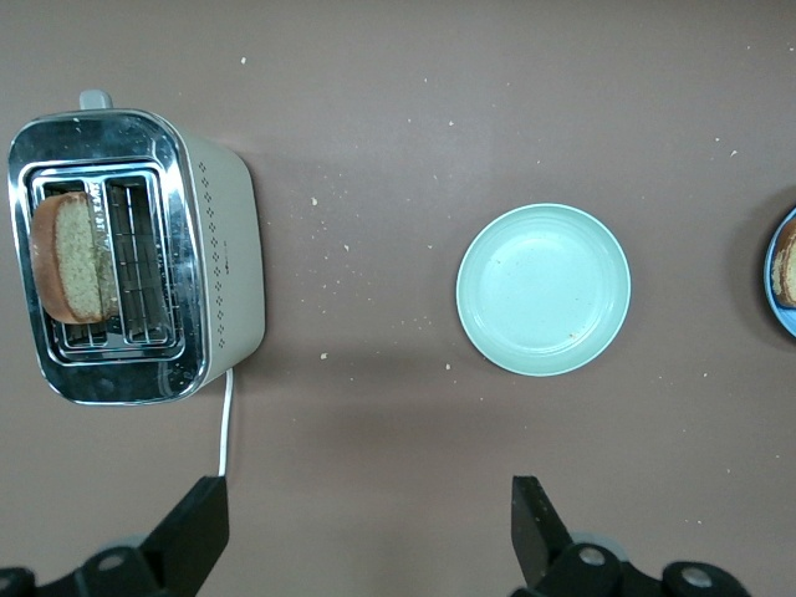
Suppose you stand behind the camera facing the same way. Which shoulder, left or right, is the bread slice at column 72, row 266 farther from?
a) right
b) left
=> a
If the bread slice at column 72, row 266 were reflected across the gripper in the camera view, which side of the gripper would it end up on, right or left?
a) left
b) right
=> b
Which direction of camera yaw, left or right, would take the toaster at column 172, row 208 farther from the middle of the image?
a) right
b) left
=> a
